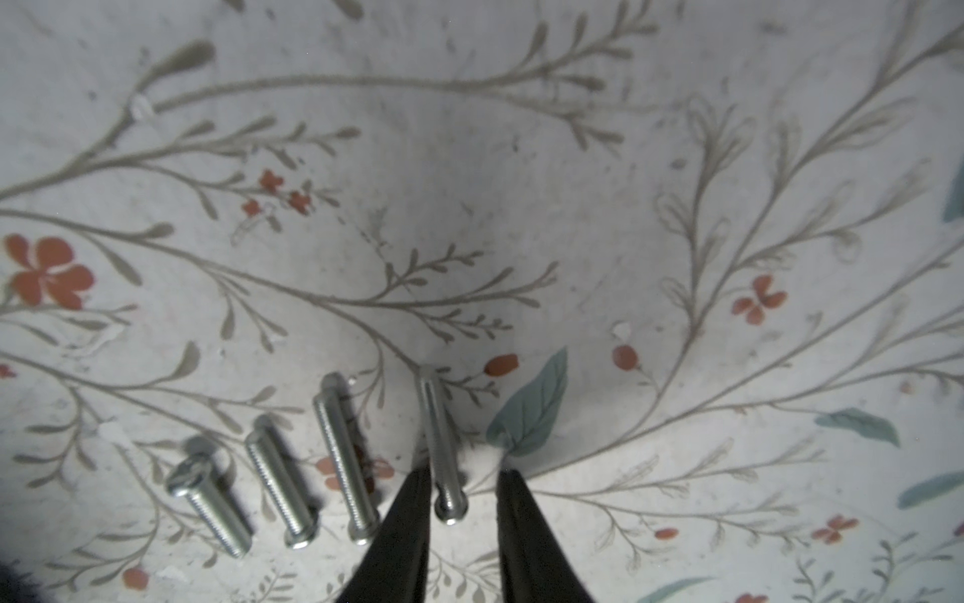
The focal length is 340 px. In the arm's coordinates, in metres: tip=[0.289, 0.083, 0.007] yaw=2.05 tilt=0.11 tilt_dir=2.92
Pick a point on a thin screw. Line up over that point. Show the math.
Thin screw: at (453, 501)
Going straight down, the gripper lands at: (469, 488)
Offset right in the picture ≈ -0.004 m
Offset up in the picture ≈ -0.001 m
Picture right, in the arm's axes = (cos(yaw), sin(yaw)) = (cos(2.05), sin(2.05)) = (-0.461, 0.887)
Picture up, in the arm's axes = (-sin(yaw), cos(yaw)) = (-0.887, -0.461)
Move = offset right × picture right + offset up × picture up = -0.004 × (-0.461, 0.887) + (-0.001) × (-0.887, -0.461) = (0.003, -0.003) m
Goal = tip + move = (0.289, 0.083) + (0.003, -0.003) = (0.292, 0.080) m
Length of the move = √(0.003² + (-0.003)²) = 0.004 m
Lined up before the move (within 0.02 m)? 0.004 < 0.02, so yes
